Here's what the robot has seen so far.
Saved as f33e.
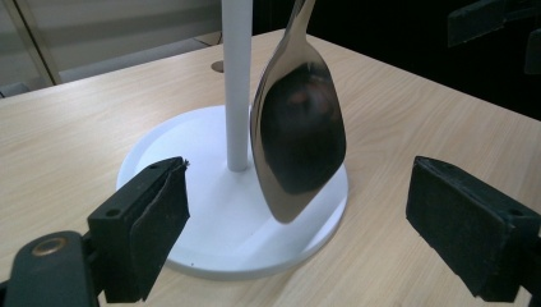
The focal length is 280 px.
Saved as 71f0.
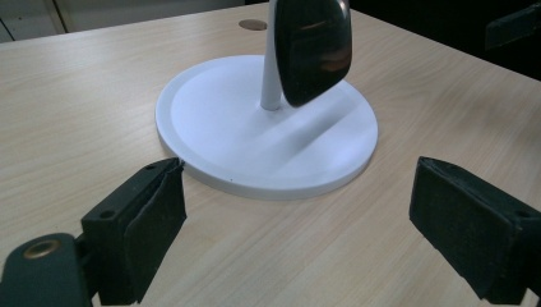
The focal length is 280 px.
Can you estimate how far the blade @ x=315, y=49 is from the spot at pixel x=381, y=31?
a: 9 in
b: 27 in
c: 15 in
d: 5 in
c

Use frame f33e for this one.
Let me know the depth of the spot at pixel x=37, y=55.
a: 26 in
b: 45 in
b

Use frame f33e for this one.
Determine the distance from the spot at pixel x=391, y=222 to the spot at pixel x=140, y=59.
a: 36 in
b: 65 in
b

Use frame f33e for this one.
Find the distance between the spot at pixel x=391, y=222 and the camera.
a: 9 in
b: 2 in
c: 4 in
a

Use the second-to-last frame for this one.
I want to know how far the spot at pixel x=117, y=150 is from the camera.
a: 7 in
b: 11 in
b

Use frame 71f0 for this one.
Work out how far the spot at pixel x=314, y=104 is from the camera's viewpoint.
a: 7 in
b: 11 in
b

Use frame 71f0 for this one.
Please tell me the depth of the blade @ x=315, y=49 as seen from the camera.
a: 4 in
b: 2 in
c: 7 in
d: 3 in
c

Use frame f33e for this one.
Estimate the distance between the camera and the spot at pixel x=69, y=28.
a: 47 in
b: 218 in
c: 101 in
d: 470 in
a

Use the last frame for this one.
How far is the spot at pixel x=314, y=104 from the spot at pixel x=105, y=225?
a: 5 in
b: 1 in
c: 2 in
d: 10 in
d

